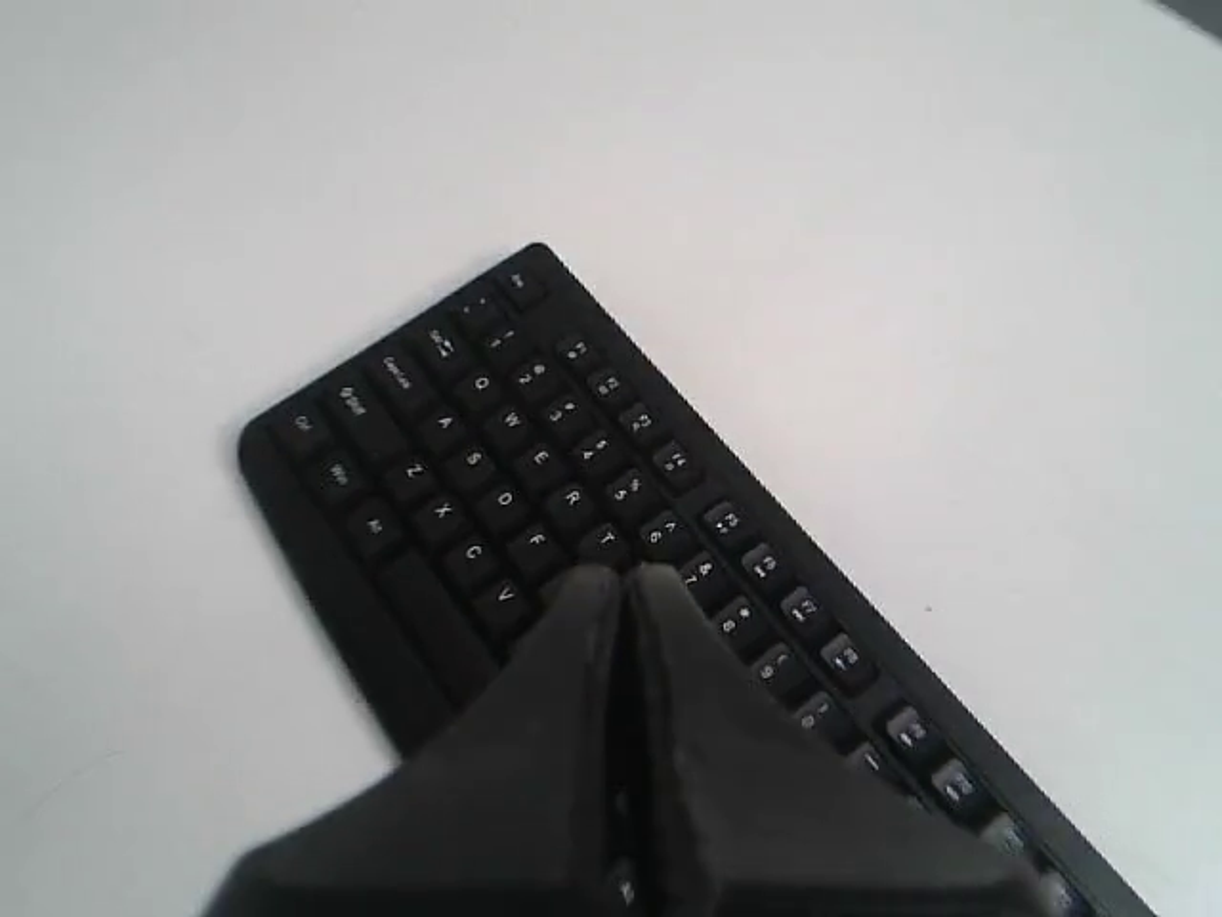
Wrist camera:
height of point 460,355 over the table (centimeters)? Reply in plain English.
It's 2.1 cm up.
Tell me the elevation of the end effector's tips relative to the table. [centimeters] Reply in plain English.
The drop is 20.5 cm.
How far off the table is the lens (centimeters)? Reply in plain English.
The camera is at 32.8 cm.
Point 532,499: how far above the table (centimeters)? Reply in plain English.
Its height is 2.0 cm.
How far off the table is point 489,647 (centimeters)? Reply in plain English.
Its height is 2.0 cm.
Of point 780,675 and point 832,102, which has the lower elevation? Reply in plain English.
It's point 832,102.
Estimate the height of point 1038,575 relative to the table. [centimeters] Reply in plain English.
It's 0.0 cm up.
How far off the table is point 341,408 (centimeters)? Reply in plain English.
Its height is 1.9 cm.
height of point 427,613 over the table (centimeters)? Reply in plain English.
Its height is 1.9 cm.
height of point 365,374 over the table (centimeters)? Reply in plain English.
It's 1.7 cm up.
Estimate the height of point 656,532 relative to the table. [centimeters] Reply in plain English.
Its height is 2.4 cm.
